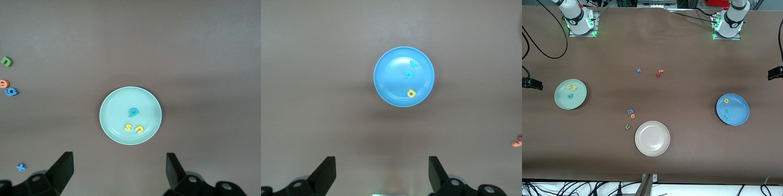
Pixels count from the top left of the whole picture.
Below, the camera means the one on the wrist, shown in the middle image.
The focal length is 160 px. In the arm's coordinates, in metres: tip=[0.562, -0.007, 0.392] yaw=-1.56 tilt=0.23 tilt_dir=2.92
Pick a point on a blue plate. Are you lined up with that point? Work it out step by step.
Blue plate: at (391, 84)
Spot straight below the gripper: (395, 82)
Offset right in the picture ≈ -0.012 m
Offset up in the picture ≈ -0.005 m
Picture right, in the arm's axes = (cos(yaw), sin(yaw)) = (cos(-1.56), sin(-1.56)) = (0.011, -1.000)
Picture up, in the arm's axes = (-sin(yaw), cos(yaw)) = (1.000, 0.011)
Move = offset right × picture right + offset up × picture up = -0.012 × (0.011, -1.000) + (-0.005) × (1.000, 0.011) = (-0.005, 0.012) m
New position = tip + move = (0.562, -0.007) + (-0.005, 0.012) = (0.557, 0.005) m
Length of the move = √((-0.005)² + 0.012²) = 0.013 m
Lined up (within 0.02 m)? 0.013 < 0.02, so yes
